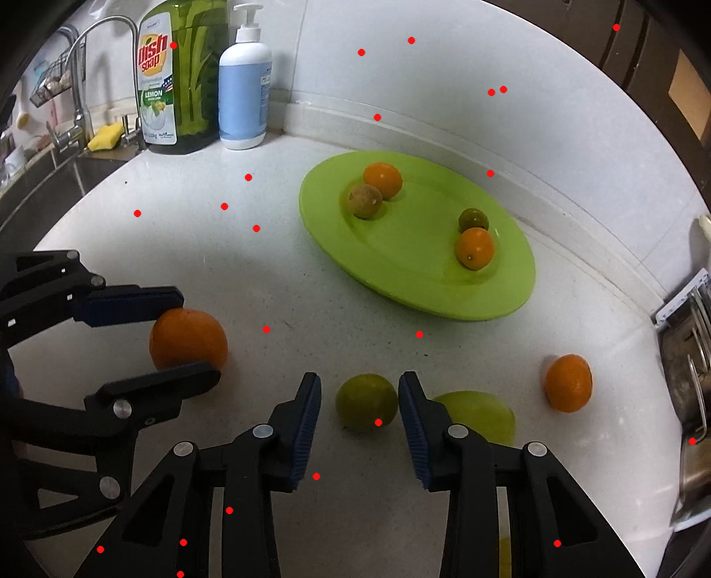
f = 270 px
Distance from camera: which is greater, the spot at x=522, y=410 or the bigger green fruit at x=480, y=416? the spot at x=522, y=410
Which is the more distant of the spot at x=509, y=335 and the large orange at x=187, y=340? the spot at x=509, y=335
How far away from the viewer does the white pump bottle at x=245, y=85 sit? about 20.0 cm
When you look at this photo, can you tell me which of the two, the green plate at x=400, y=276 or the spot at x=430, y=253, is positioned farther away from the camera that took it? the spot at x=430, y=253
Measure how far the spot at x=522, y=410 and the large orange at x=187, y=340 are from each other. about 20.2 cm
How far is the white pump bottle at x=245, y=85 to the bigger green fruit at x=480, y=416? about 34.3 cm
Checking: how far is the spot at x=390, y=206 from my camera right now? about 23.8 cm
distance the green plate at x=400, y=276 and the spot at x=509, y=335 about 9.8 cm
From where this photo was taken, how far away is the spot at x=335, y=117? about 28.1 cm
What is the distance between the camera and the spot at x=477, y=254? about 19.4 cm
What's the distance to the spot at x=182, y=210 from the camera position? about 19.4 cm
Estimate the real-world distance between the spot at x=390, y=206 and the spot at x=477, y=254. about 9.1 cm
